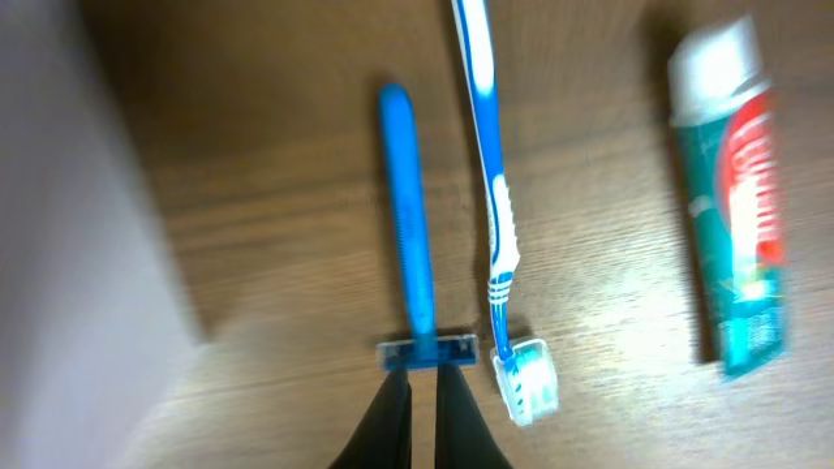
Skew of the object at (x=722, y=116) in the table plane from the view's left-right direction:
70 degrees
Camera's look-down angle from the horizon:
71 degrees
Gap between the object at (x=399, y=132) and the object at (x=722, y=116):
0.086 meters
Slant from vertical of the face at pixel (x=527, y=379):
81 degrees
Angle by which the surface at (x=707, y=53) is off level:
21 degrees
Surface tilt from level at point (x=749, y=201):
5 degrees
